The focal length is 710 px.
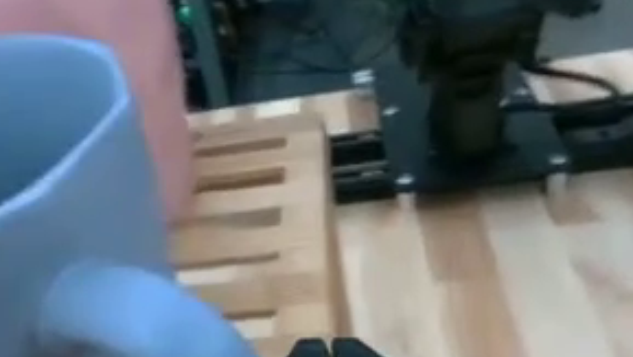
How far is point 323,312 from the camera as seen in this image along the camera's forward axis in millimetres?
185

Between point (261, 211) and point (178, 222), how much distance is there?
0.028 m

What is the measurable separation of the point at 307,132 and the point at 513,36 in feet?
0.656

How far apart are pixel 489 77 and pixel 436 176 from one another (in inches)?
2.71

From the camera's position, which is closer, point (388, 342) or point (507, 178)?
point (388, 342)

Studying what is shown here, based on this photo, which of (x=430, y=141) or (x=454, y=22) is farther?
(x=430, y=141)

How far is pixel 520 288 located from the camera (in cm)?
40.7

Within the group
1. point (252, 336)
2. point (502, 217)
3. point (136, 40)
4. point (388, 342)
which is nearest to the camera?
point (252, 336)

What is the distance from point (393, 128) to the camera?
52.3 cm

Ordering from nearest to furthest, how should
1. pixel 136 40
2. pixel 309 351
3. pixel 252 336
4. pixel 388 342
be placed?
1. pixel 309 351
2. pixel 252 336
3. pixel 136 40
4. pixel 388 342

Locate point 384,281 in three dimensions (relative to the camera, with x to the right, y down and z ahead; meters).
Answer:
(0.040, 0.063, 0.432)

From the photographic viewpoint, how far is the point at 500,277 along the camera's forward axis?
41.7 centimetres

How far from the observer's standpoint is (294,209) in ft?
0.734

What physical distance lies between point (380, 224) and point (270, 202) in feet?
0.840

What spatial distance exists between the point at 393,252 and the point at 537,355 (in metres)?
0.116

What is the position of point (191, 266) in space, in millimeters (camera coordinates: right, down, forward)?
(-37, 26, 208)

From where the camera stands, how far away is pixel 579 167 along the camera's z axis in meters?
0.483

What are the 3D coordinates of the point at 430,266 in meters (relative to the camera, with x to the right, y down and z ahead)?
(0.068, 0.054, 0.436)

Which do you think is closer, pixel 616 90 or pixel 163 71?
pixel 163 71

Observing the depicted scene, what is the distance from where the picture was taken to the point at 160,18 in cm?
22.7

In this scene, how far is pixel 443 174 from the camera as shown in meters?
0.471

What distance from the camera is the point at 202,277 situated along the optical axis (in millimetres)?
203
